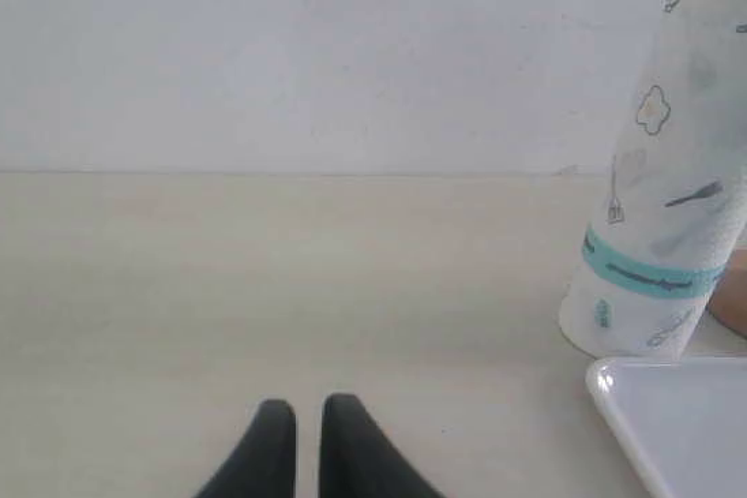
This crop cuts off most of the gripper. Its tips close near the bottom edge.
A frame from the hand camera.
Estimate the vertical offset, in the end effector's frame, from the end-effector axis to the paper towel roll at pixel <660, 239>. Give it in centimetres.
down 3.2
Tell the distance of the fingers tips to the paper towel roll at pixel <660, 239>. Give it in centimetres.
33.5
